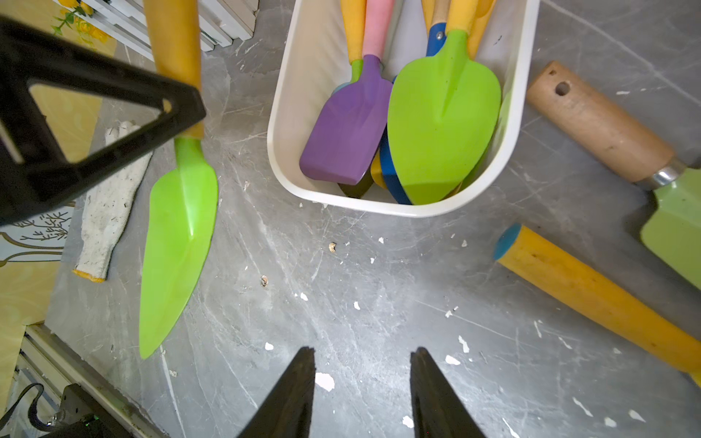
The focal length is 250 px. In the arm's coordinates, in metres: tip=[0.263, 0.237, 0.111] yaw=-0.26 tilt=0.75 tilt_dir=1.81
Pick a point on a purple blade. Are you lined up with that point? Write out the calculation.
Purple blade: at (351, 122)
Where the gripper would land if lowered vertically: (411, 314)
Offset right in the image ≈ -0.036 m
Offset up in the image ≈ 0.140 m
Image right, in the arm's axes = (cos(yaw), sin(yaw)) = (cos(-0.26), sin(-0.26)) = (0.966, -0.257)
Image up, in the arm's axes = (-sin(yaw), cos(yaw)) = (0.257, 0.966)
Move = offset right × image right + offset up × image up = -0.036 × (0.966, -0.257) + 0.140 × (0.257, 0.966) = (0.001, 0.144) m
Target = tip + move = (0.263, 0.237) + (0.001, 0.144) = (0.264, 0.381) m
Length of the move = √(0.001² + 0.144²) = 0.144 m
Lined up (within 0.02 m)? 0.144 ≥ 0.02, so no
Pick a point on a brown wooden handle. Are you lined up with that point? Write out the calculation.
Brown wooden handle: at (626, 146)
Where the gripper would land if lowered vertically: (411, 314)
Offset right in the image ≈ 0.126 m
Offset up in the image ≈ 0.096 m
Image right, in the arm's axes = (cos(yaw), sin(yaw)) = (cos(-0.26), sin(-0.26)) = (0.966, -0.257)
Image up, in the arm's axes = (-sin(yaw), cos(yaw)) = (0.257, 0.966)
Move = offset right × image right + offset up × image up = 0.126 × (0.966, -0.257) + 0.096 × (0.257, 0.966) = (0.146, 0.060) m
Target = tip + move = (0.263, 0.237) + (0.146, 0.060) = (0.409, 0.297) m
Length of the move = √(0.146² + 0.060²) = 0.158 m
Lined up (within 0.02 m)? 0.158 ≥ 0.02, so no
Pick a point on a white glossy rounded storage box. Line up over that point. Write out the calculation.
White glossy rounded storage box: at (315, 69)
Where the gripper would land if lowered vertically: (411, 314)
Offset right in the image ≈ -0.068 m
Offset up in the image ≈ 0.190 m
Image right, in the arm's axes = (cos(yaw), sin(yaw)) = (cos(-0.26), sin(-0.26)) = (0.966, -0.257)
Image up, in the arm's axes = (-sin(yaw), cos(yaw)) = (0.257, 0.966)
Move = offset right × image right + offset up × image up = -0.068 × (0.966, -0.257) + 0.190 × (0.257, 0.966) = (-0.017, 0.201) m
Target = tip + move = (0.263, 0.237) + (-0.017, 0.201) = (0.246, 0.438) m
Length of the move = √((-0.017)² + 0.201²) = 0.202 m
Lined up to begin with (within 0.02 m)? 0.202 ≥ 0.02, so no
